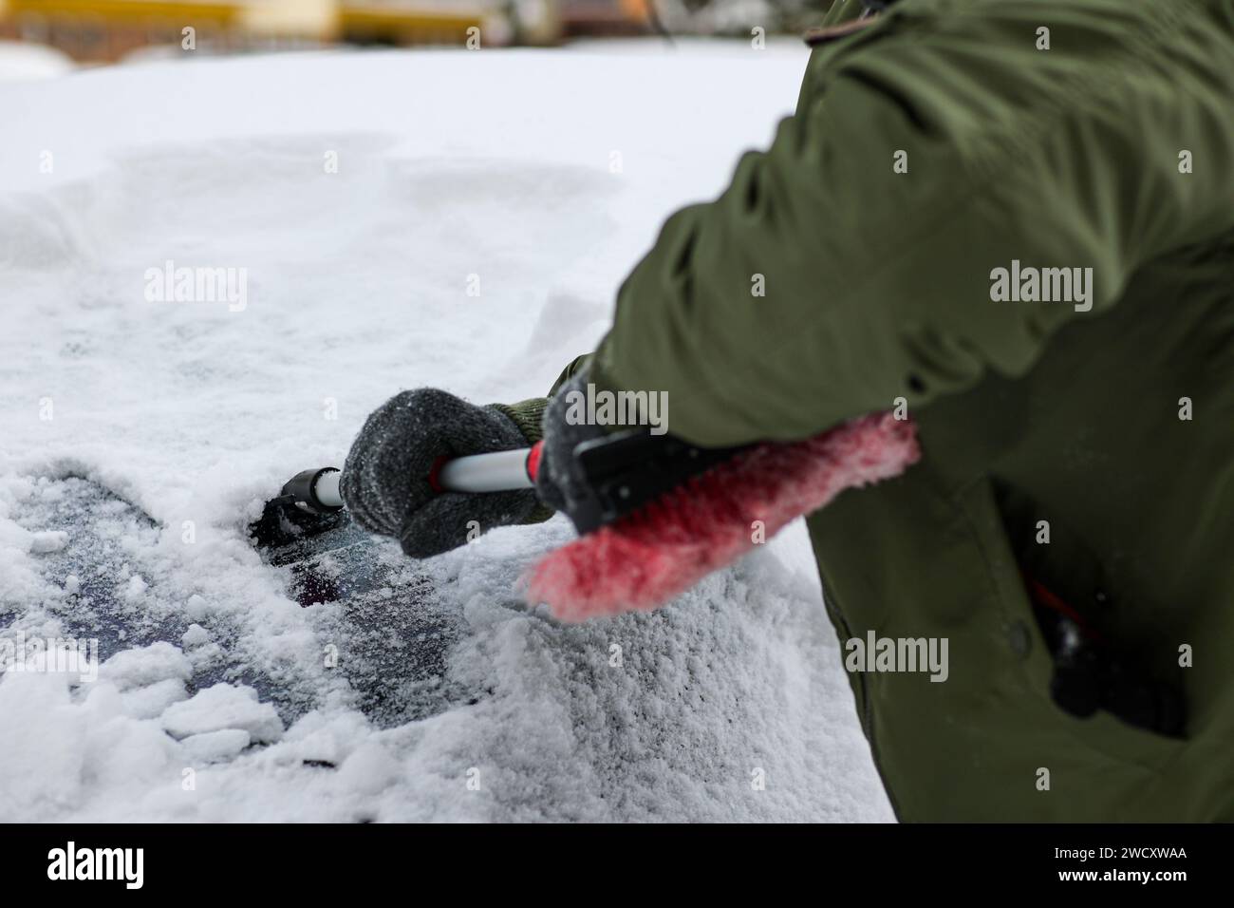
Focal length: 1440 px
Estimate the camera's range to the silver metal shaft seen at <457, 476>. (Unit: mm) 1054 millimetres.
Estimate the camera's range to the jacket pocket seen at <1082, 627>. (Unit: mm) 815 millimetres.
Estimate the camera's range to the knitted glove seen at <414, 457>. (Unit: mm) 1046 millimetres.
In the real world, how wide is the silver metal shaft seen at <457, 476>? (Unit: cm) 2.3 centimetres.
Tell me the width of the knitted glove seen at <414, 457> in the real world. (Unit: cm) 11.9 centimetres.
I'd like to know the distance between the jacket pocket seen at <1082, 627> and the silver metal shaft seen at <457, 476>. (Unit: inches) 18.0 inches.
